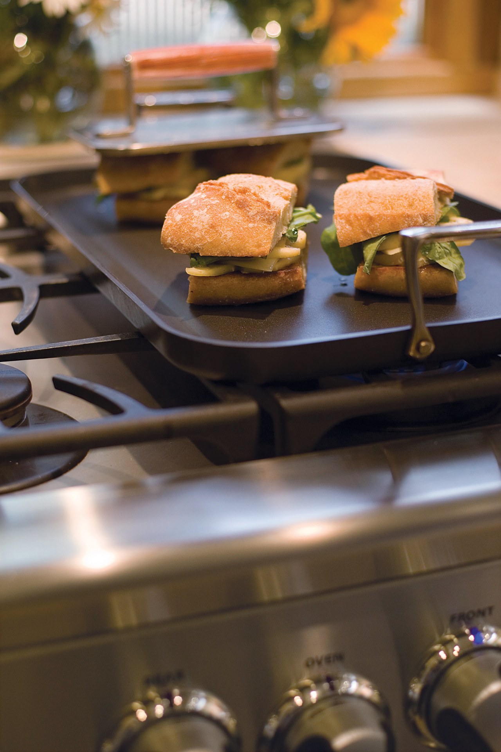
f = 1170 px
1. In the actual world, the ciabatta bread roll seen at x=241, y=239 is how far from the sliced cheese seen at x=258, y=263?
22 mm
2. Tell me the distance from the camera to the toasted bread bottom seen at x=247, y=286.
742 mm
3. am i right that the grill press handle seen at x=194, y=68 is further from camera than the green lettuce leaf seen at x=340, y=254
(Y/N)
Y
4. What's the z-distance of the ciabatta bread roll seen at x=241, y=239 from the camera?
726 mm
5. Please tell me the depth of the sliced cheese seen at x=258, y=263 as seen from the camera.
739 mm
6. Okay, the spot at x=300, y=411 versus the spot at x=438, y=255: which one's closer to the camera?
The spot at x=300, y=411
7. Guess how far the spot at x=201, y=281 is from the lens.
736 mm
